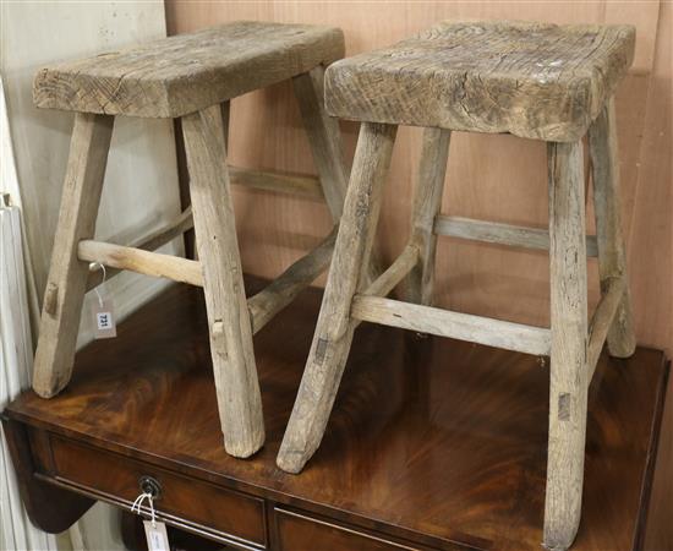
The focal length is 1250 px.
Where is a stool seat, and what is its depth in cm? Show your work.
Pixel: (187, 70)
Endpoints: (33, 97), (342, 41)
Span in the image = √((342 − 33)² + (97 − 41)²) = 314 px
Real span ≈ 37.2 cm
Distance from the camera = focal length × real span ÷ span in the image = 1250 × 37.2 ÷ 314 = 148.1 cm
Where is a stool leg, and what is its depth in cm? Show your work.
Pixel: (224, 284)
Endpoints: (202, 110), (246, 456)
Span in the image = √((246 − 202)² + (456 − 110)²) = 349 px
Real span ≈ 42.0 cm
Distance from the camera = focal length × real span ÷ span in the image = 1250 × 42.0 ÷ 349 = 150.4 cm
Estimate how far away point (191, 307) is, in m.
1.937
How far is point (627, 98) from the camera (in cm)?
165.4
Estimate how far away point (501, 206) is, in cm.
178.2
